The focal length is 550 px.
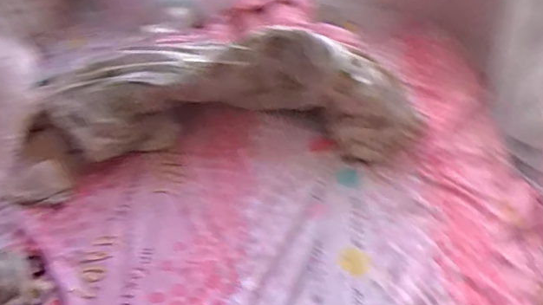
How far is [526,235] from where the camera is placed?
1.407 meters

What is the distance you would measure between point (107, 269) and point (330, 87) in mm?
808

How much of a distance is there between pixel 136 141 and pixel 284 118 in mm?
488

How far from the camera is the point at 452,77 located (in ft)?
6.809

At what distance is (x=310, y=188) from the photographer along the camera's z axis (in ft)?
5.077

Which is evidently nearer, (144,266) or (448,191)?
(144,266)

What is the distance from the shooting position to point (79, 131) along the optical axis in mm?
1540

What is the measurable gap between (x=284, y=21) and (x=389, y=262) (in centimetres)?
112.8

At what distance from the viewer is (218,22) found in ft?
7.155

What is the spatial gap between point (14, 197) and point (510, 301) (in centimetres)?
125.1

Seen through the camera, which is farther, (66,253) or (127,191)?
(127,191)

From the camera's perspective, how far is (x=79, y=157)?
5.072 feet

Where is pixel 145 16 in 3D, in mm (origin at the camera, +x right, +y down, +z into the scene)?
(-560, -607, 2423)

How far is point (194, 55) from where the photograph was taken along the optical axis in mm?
1731

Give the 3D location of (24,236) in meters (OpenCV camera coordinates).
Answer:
(-0.597, 0.202, 1.319)

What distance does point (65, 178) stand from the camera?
1500 mm

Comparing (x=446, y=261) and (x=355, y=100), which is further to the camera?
(x=355, y=100)

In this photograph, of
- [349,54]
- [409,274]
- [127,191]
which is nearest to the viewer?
[409,274]

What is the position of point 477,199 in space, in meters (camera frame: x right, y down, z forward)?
(0.588, 0.135, 1.561)

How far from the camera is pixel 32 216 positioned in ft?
4.523

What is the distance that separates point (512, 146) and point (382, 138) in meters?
0.427

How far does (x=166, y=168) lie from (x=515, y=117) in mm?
1051

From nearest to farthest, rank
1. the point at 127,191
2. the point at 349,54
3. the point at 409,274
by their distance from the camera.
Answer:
the point at 409,274 → the point at 127,191 → the point at 349,54
